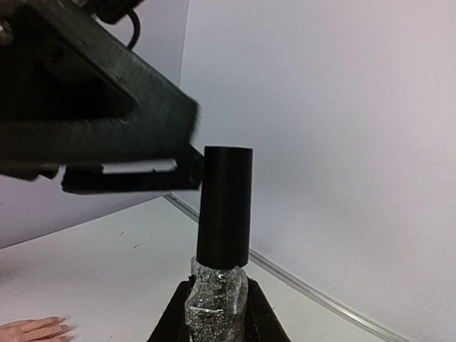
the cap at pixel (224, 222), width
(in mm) About 15 mm across.
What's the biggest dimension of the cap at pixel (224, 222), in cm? 3.6 cm.
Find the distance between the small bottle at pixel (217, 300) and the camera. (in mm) Estimated at 71 mm.
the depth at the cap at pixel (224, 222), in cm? Roughly 7.8 cm.
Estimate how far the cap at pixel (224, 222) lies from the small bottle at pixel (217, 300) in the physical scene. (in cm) Looks like 2.3 cm.
